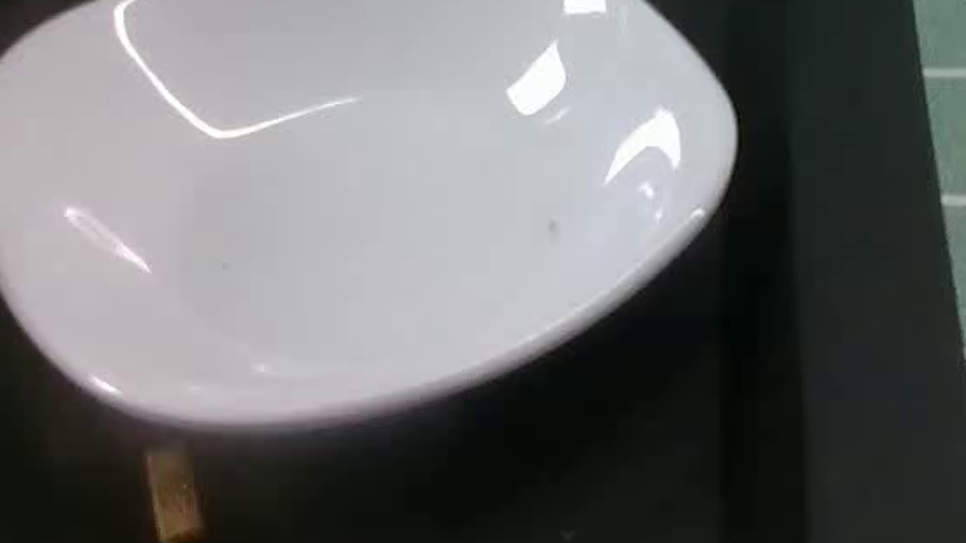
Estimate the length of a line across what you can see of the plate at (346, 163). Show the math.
Real span ≈ 12.6 cm
Edge pixels: (0, 292), (692, 49)
Span in pixels = √((692 − 0)² + (292 − 49)²) = 733 px
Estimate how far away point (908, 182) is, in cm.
27.9
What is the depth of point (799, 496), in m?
0.23
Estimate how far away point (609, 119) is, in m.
0.30
